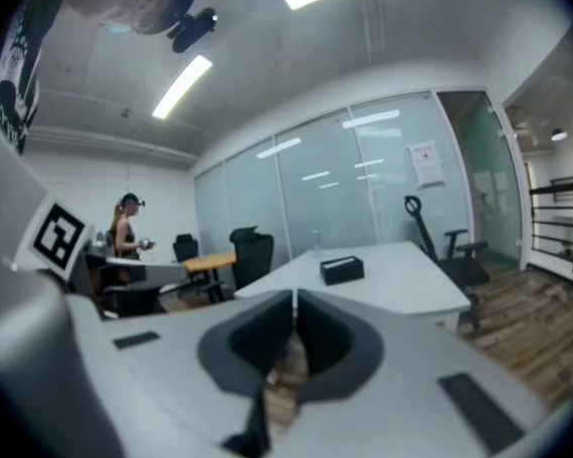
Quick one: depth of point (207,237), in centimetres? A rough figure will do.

301 cm.

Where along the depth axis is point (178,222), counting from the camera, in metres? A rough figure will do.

2.99 m.

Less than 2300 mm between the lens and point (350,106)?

Yes.

